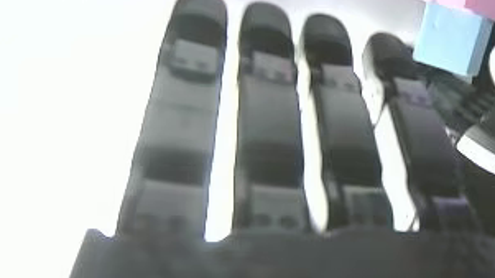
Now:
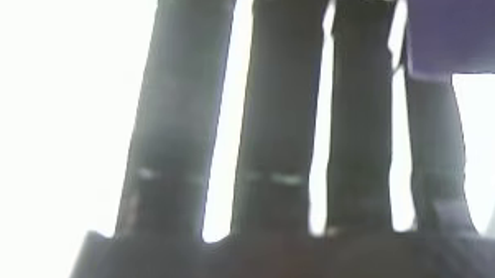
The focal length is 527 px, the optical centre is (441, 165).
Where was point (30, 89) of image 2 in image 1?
[41, 125]
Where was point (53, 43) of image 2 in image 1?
[57, 97]
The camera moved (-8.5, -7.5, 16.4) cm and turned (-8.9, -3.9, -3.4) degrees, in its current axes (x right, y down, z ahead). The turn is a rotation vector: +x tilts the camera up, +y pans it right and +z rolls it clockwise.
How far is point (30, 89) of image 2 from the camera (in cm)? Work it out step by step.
Match in image 1: (41, 125)
Lens distortion: too large to triangulate
Depth ~ 23.4 cm
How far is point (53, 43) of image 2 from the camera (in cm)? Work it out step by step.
Match in image 1: (57, 97)
Lens distortion: too large to triangulate
Depth ~ 23.4 cm
